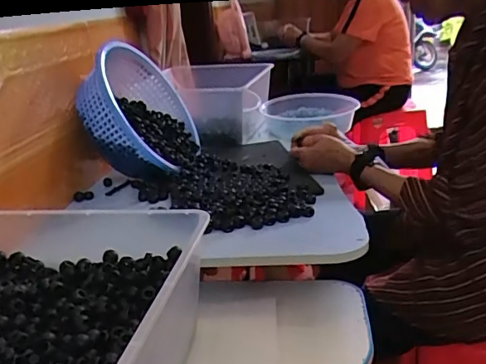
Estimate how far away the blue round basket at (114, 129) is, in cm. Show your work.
Endpoints: (98, 51), (178, 170)
Real span ≈ 28.3 cm
Span in pixels = √((178 − 98)² + (170 − 51)²) = 143 px
Focal length ≈ 480 px
Depth = focal length × real span ÷ span in pixels = 480 × 28.3 ÷ 143 = 95.0 cm
